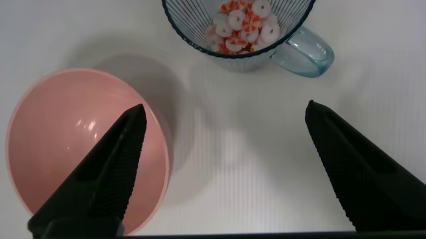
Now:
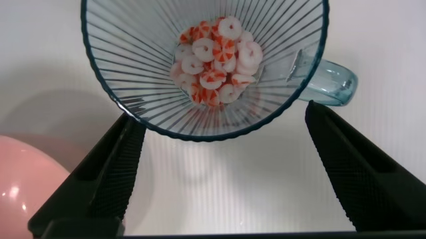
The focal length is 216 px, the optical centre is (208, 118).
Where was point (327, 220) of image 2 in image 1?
hidden
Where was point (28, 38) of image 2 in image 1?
[107, 17]
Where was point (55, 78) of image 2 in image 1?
[124, 47]
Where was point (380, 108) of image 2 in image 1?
[401, 75]
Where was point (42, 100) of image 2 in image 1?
[113, 65]
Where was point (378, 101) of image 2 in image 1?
[399, 69]
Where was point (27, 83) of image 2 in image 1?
[103, 52]
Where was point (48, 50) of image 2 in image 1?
[120, 26]
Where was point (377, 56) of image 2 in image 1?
[399, 28]
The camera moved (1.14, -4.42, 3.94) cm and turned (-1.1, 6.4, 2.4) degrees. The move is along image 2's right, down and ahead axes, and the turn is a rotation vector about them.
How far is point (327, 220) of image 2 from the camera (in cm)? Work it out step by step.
Same point in image 1: hidden, so can't triangulate
Depth by eye ≈ 19.3 cm
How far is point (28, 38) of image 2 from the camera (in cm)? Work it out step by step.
Same point in image 1: (107, 17)
Lens distortion: small
With the camera's turn undone = (107, 17) rotated by (1.1, -6.4, -2.4) degrees = (70, 10)
Parallax in x = 70 - 28 = 42 px
Pixels from centre = 70 - 208 = -138 px
Depth = (focal length * move right - pixels from centre * move ahead) / parallax = (216 * 1.14 - (-138) * 3.94) / 42 = (246.24 - (-543.72)) / 42 = 789.96 / 42 = 18.8 cm
